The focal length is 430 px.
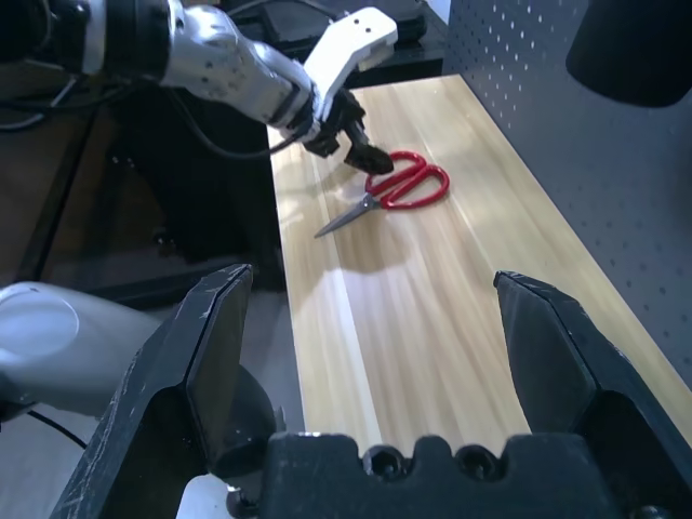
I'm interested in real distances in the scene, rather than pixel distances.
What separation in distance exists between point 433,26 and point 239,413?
0.952 metres

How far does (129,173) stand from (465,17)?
126.0 centimetres

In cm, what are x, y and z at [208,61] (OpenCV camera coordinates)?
(-9.6, -14.6, 30.8)

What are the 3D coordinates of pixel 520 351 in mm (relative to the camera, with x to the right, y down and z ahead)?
(46, 23, 109)

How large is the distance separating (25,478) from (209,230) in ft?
2.211

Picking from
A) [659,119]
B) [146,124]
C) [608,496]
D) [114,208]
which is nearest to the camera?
[608,496]

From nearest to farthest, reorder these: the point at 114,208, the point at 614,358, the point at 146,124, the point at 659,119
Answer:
the point at 614,358 < the point at 659,119 < the point at 146,124 < the point at 114,208

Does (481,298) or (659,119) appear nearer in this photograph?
(659,119)

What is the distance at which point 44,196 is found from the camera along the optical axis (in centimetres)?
135.5

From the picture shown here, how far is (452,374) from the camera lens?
34.1 centimetres

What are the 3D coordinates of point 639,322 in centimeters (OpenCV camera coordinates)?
(25.5, 5.1, 36.2)

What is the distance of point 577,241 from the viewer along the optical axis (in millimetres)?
424

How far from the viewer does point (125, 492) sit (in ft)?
0.216

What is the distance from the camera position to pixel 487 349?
0.354 metres

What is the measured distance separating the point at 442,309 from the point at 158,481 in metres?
0.328

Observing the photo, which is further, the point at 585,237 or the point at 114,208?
the point at 114,208

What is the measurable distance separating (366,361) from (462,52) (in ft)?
1.625

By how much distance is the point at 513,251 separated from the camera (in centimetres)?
42.0

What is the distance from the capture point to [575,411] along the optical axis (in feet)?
0.272

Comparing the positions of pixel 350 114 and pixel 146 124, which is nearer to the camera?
pixel 350 114

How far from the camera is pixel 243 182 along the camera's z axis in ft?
2.756

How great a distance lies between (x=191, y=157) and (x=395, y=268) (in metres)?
0.694

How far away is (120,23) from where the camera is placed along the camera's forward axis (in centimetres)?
27.1
